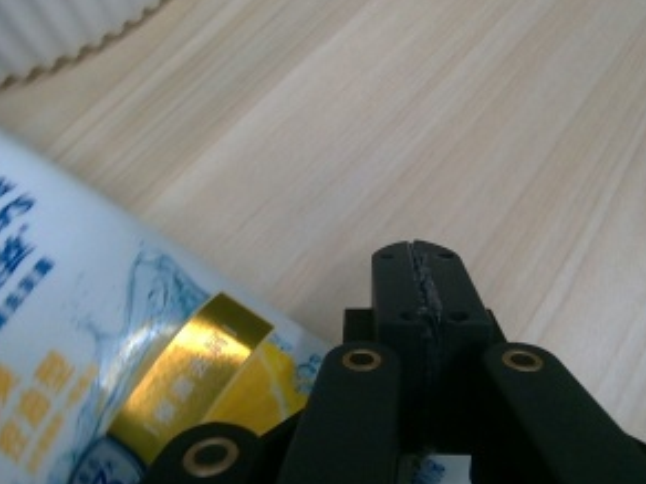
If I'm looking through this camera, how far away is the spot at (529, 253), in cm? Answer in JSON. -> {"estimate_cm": 13.5}
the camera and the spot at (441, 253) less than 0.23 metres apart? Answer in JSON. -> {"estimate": true}
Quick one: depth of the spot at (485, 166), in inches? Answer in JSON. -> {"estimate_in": 5.7}
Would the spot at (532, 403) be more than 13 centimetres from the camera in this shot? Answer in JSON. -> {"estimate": false}
